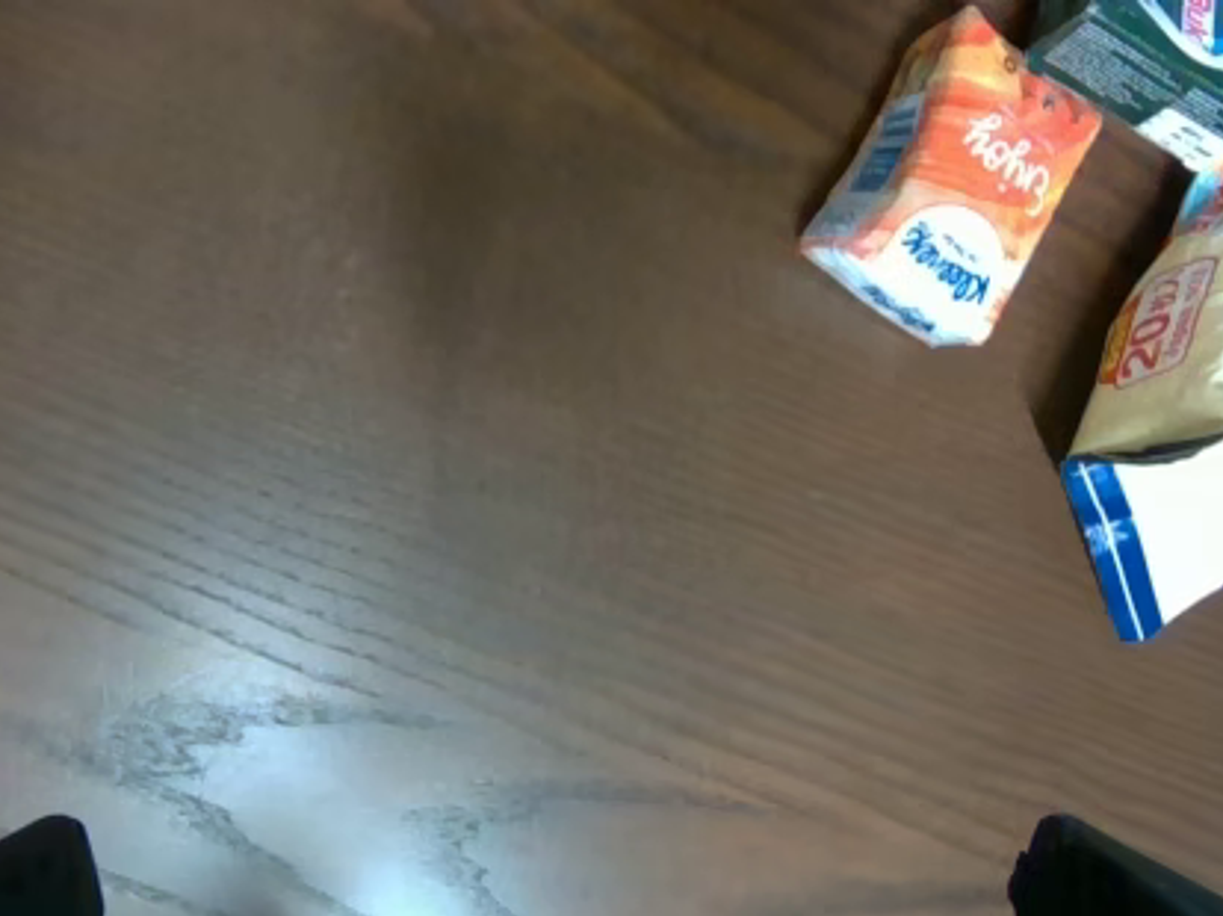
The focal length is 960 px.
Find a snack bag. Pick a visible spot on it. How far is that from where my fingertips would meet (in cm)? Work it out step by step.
Where the fingertips would meet: pixel (536, 874), depth ≈ 9.5 cm
Snack bag: pixel (926, 234), depth ≈ 24.7 cm
Forward = object depth - fingertip depth = 24.7 - 9.5 = 15.2 cm
Right of the fingertips ≈ 9.9 cm
Down from the fingertips ≈ -11.1 cm
Distance = √(forward² + right² + down²) = √(15.2² + 9.9² + (-11.1)²) = 21.3 cm
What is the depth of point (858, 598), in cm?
29.8
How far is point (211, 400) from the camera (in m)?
0.260
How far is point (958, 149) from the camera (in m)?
0.245
